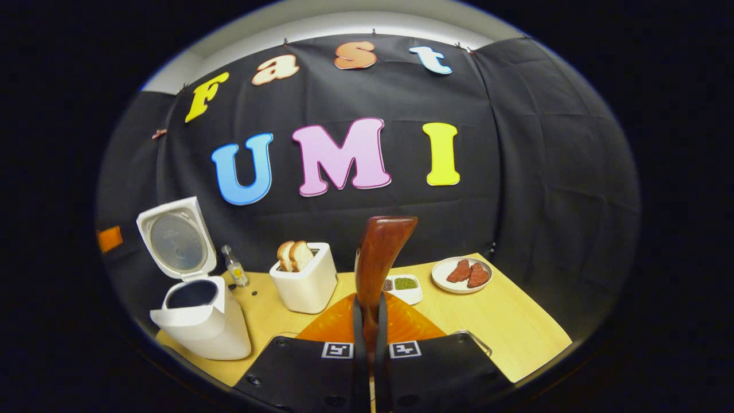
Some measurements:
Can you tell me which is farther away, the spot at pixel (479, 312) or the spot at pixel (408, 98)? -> the spot at pixel (408, 98)
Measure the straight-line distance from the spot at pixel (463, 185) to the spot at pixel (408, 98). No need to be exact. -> approximately 50 cm
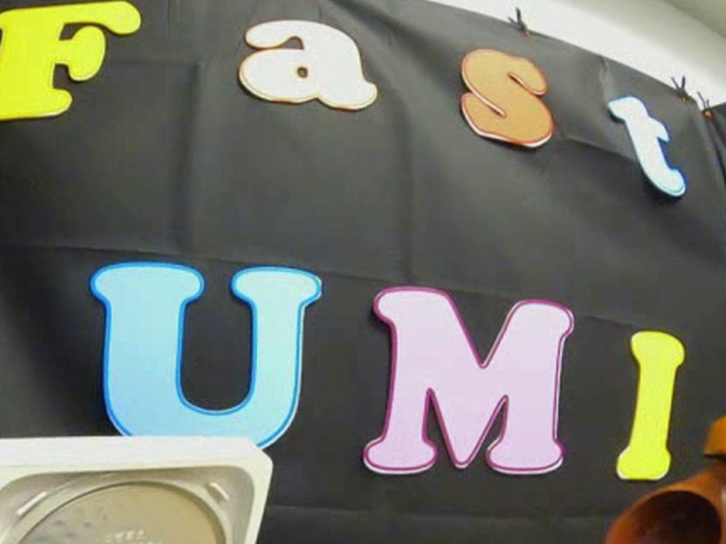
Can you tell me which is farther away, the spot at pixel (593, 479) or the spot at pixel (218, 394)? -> the spot at pixel (593, 479)
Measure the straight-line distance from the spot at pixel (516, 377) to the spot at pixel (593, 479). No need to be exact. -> approximately 27 cm
